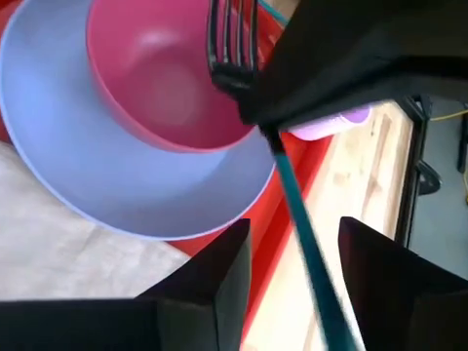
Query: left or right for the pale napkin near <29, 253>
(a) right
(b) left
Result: (b) left
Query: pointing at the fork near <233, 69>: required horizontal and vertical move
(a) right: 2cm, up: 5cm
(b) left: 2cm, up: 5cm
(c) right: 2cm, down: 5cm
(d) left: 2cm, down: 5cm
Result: (b) left: 2cm, up: 5cm
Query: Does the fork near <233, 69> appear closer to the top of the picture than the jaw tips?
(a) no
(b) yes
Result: (b) yes
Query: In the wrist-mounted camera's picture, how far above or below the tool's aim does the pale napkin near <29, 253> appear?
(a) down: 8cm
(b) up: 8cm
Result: (a) down: 8cm
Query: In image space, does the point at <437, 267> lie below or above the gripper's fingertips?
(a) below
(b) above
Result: (a) below
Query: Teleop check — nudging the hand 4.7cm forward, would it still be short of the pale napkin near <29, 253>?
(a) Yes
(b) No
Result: (a) Yes
